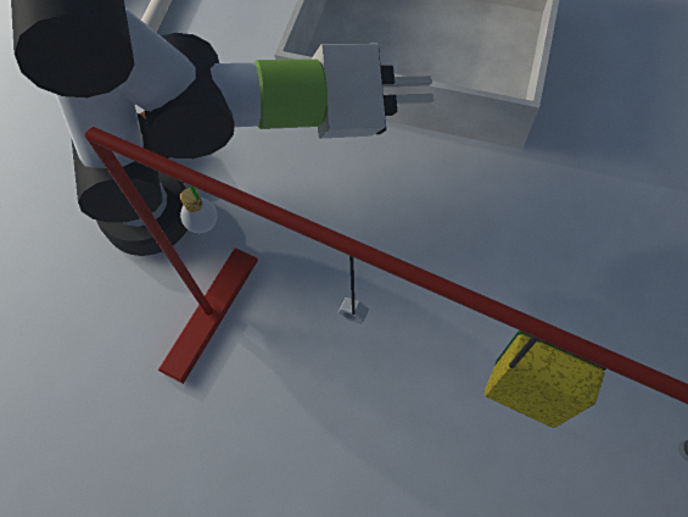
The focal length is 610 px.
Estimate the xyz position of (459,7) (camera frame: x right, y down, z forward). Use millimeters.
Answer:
(163, -353, 865)

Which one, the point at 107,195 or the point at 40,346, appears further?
the point at 40,346

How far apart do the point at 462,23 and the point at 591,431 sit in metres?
0.555

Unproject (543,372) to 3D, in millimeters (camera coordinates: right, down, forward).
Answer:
(123, 70, 381)

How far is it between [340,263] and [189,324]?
182mm

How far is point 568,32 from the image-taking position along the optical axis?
845mm

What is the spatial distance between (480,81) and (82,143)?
50.5cm

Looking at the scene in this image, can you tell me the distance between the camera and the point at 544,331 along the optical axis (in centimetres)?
31.6

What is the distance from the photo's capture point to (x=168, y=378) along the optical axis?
0.657 m

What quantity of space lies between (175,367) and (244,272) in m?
0.127

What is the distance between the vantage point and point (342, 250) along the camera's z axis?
34.1 centimetres

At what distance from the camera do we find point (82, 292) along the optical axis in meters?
0.702

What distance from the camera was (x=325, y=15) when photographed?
0.866 meters

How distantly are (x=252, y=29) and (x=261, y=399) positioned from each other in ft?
1.703

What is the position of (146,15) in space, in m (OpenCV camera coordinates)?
(-0.274, -0.337, 0.845)

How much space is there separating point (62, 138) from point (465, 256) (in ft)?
1.756

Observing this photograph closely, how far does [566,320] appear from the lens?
2.209 ft

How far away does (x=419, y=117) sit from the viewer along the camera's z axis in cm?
76.6

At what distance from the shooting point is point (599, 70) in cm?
81.6
